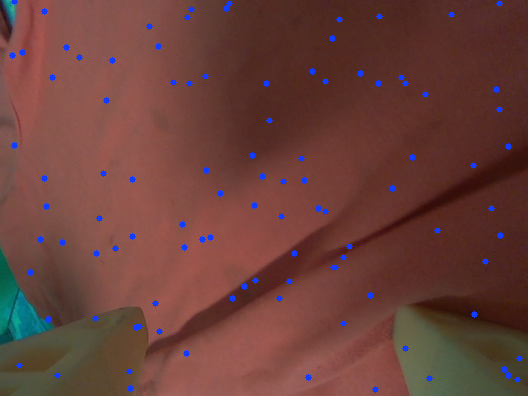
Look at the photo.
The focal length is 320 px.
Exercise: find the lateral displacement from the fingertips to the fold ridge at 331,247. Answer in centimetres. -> 2.0 centimeters right, more or less.
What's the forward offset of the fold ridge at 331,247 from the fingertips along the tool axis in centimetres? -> It's 1.9 centimeters.
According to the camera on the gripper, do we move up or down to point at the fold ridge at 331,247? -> Move the hand up.
